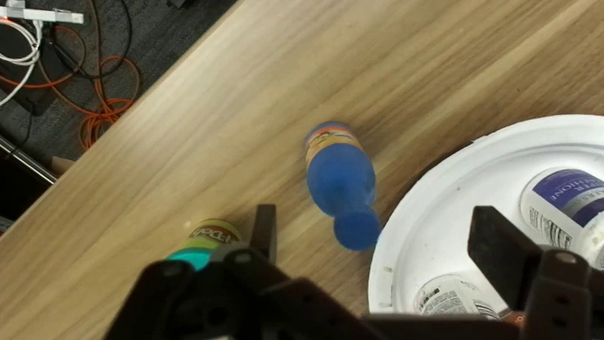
Could you tell me how far apart point (373, 320) and point (509, 335) really are? Answer in a sentence. -> The distance is about 2.9 cm.
By how much does the camera's distance to point (453, 87) exceed its distance to point (224, 320)? Answer in a sentence. -> I'd say 12.6 cm.
Give me the depth of point (239, 11). Tell me briefly. -> 22.6 cm.
Are the camera and point (173, 199) separated by more than 50 cm? Answer yes or no. -> No.
For this image, determine the depth of point (54, 295). Answer in a sentence. -> Its depth is about 28.4 cm.
